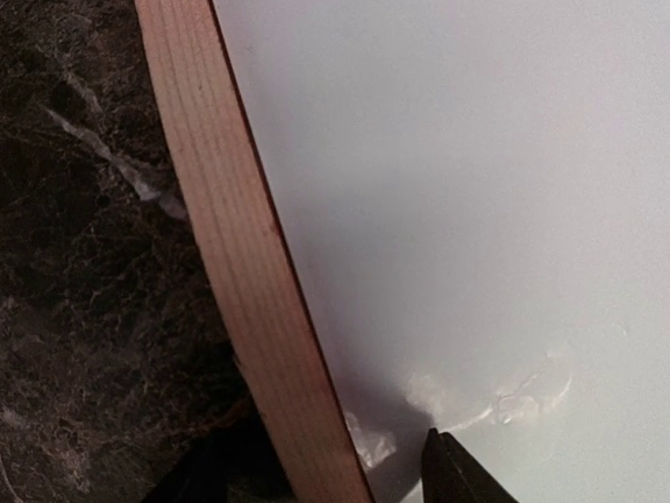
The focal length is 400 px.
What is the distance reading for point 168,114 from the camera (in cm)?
6.9

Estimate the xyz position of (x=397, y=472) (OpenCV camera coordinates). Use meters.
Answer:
(0.018, 0.062, 0.100)

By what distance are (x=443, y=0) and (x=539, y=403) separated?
0.393 feet

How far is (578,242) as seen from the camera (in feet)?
0.338

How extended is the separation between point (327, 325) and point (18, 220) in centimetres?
8.8

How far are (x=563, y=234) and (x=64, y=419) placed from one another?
152mm

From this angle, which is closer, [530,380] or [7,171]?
[7,171]

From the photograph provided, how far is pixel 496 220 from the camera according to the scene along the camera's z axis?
0.325 ft

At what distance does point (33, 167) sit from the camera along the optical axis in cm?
8.3

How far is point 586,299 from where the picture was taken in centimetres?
10.5

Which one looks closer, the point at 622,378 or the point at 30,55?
the point at 30,55

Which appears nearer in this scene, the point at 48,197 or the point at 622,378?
the point at 48,197

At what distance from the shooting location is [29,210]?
8.4 cm

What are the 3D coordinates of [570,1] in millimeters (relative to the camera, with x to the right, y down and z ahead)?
(80, -82, 100)

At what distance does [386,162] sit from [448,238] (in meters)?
0.024

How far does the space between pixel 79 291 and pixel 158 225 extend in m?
0.028

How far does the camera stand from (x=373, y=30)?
0.092 meters

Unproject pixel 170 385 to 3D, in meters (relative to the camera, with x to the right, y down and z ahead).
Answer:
(-0.042, 0.035, 0.093)

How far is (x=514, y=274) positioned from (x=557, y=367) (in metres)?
0.034

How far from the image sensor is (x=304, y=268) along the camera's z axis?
93mm

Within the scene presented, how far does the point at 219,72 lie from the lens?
0.070m
